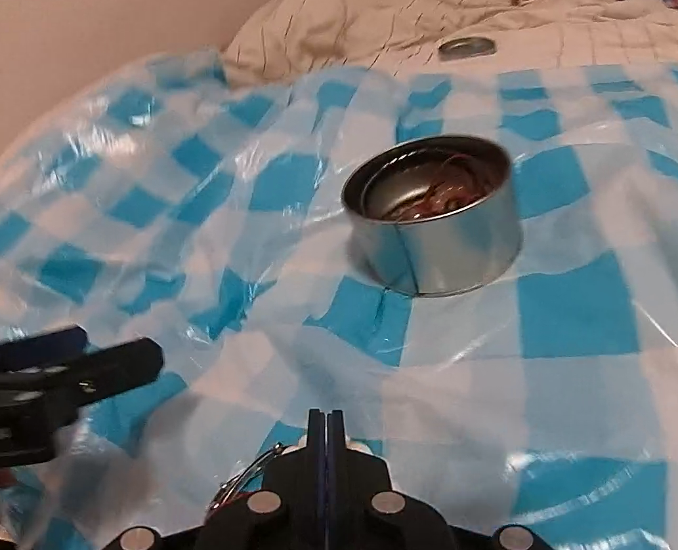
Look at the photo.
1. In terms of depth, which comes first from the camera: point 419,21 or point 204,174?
Point 204,174 is in front.
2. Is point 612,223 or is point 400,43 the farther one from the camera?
That would be point 400,43.
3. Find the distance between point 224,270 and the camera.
29.4 centimetres.
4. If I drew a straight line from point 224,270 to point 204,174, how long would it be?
About 22.0 centimetres, straight-line.
